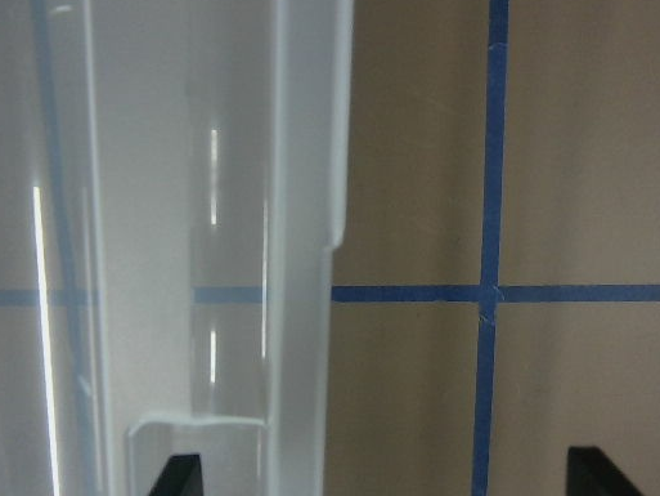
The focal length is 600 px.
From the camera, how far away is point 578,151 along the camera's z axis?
0.325m

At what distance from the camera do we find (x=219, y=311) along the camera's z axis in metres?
0.353

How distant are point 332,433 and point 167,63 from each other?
236 millimetres

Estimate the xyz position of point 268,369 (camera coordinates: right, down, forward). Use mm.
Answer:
(-37, 73, 361)

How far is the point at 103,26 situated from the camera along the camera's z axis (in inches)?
12.58

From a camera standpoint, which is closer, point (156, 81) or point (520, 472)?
point (156, 81)

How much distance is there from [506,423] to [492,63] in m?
0.210

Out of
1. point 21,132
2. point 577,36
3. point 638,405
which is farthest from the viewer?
point 638,405

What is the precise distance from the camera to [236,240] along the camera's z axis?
344mm

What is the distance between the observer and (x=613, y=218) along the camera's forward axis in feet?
1.092

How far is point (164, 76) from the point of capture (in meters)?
0.325

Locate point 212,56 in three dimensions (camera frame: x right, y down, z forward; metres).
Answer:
(-0.063, -0.103, 0.321)

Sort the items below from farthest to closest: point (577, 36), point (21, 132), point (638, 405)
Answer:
point (638, 405) → point (21, 132) → point (577, 36)

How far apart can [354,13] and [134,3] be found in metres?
0.116

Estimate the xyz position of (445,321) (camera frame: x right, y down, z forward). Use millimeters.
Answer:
(68, 43, 350)

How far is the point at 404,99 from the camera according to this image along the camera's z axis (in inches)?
12.70

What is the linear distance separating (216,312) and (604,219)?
22.7cm

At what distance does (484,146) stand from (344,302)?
118mm

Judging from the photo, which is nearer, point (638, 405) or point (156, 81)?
point (156, 81)

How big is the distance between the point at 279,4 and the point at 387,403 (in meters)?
0.235

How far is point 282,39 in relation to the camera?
0.318 m

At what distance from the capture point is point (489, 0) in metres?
0.310
